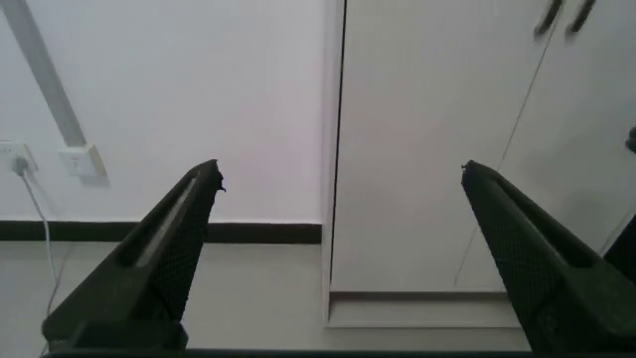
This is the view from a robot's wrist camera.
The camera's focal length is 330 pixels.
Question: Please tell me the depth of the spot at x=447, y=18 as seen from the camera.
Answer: 13.1 inches or so.

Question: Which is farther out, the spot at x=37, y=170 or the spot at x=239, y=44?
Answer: My answer is the spot at x=37, y=170.

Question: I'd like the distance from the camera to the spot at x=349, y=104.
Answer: That's 15.0 inches.

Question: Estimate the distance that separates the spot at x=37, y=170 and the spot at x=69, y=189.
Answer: The distance is about 2.8 inches.

